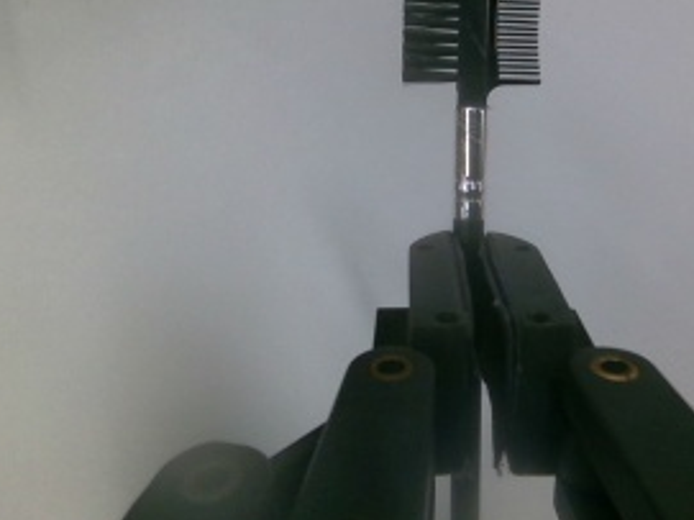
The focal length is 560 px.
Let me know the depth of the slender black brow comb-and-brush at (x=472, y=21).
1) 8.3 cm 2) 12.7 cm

1)

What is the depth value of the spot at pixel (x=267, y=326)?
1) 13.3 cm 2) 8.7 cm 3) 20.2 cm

3)

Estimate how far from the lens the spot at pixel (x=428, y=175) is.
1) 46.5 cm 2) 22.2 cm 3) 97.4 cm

2)

